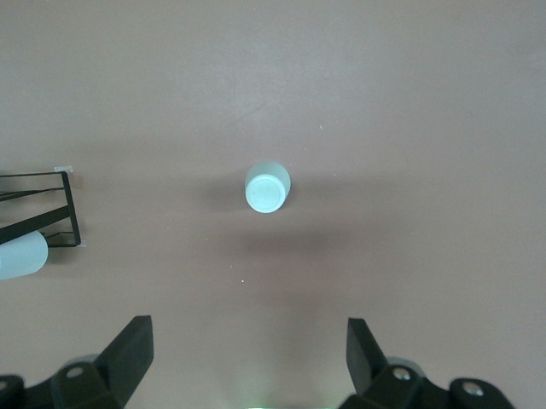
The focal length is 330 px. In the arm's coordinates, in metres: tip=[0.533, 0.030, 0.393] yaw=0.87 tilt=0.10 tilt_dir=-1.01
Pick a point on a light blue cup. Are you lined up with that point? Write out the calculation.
Light blue cup: pixel (268, 179)
Going straight down, the gripper lands at: (272, 201)
Gap right in the image ≈ -0.004 m
Gap up in the image ≈ 0.033 m
Image right, in the arm's axes = (cos(yaw), sin(yaw)) = (cos(0.87), sin(0.87)) = (0.645, 0.764)
Image up, in the arm's axes = (-sin(yaw), cos(yaw)) = (-0.764, 0.645)
Move = gap right · image right + gap up · image up = -0.004 · (0.645, 0.764) + 0.033 · (-0.764, 0.645) = (-0.028, 0.018) m
Goal = tip + move = (0.533, 0.030) + (-0.028, 0.018) = (0.505, 0.048) m
Distance to move = √((-0.028)² + 0.018²) = 0.033 m
Lined up (within 0.02 m)? 0.033 ≥ 0.02, so no
